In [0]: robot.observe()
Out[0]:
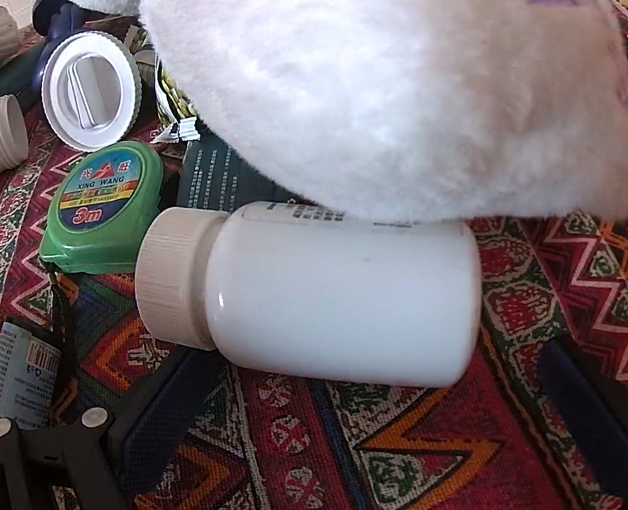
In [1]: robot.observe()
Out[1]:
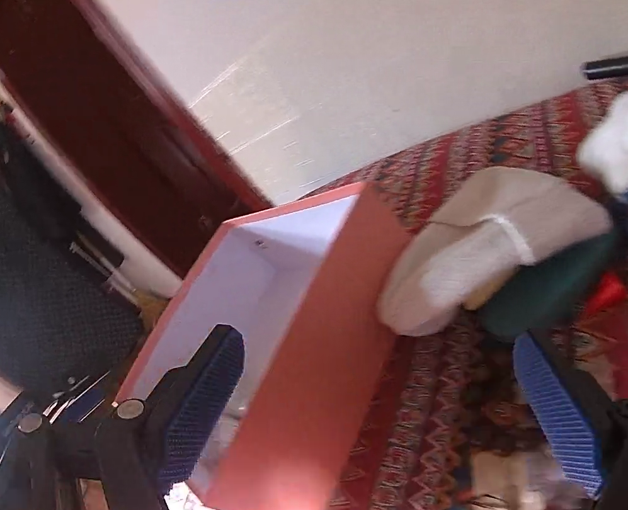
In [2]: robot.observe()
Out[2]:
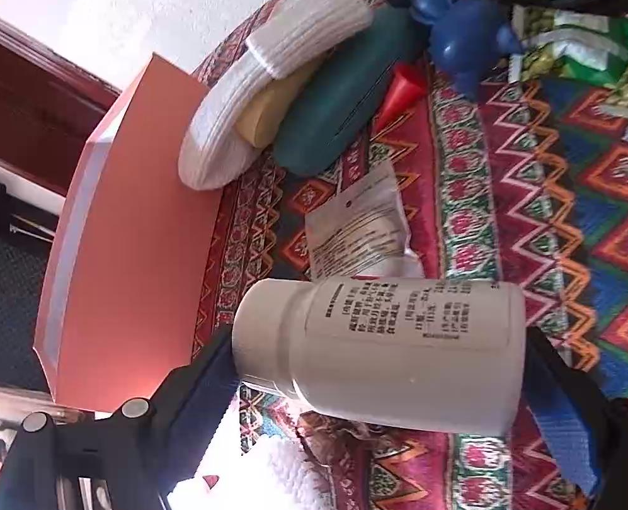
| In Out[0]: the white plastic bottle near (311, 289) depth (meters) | 0.077 |
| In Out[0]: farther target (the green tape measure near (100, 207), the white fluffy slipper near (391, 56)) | green tape measure |
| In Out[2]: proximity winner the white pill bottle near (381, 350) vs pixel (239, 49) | white pill bottle near (381, 350) |
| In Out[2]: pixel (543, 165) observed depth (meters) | 0.169 |
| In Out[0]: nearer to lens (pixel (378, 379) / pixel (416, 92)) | pixel (416, 92) |
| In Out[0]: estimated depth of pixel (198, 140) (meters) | 0.138 |
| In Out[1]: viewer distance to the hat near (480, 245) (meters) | 0.267 |
